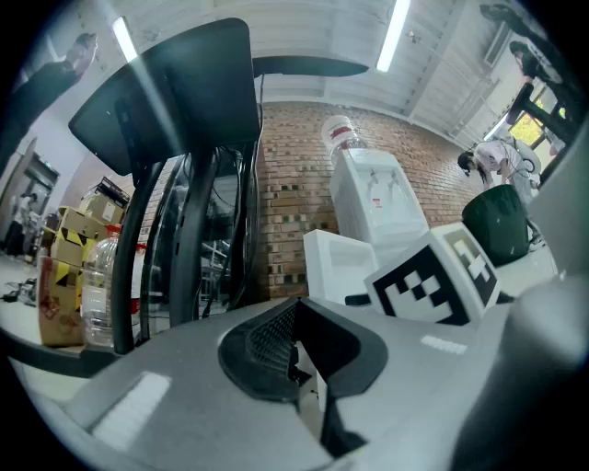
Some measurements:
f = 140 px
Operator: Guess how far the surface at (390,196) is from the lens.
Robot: Roughly 50.8 cm
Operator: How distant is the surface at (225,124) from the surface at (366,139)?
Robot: Roughly 154.1 cm
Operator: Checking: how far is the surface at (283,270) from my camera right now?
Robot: Roughly 74.2 cm
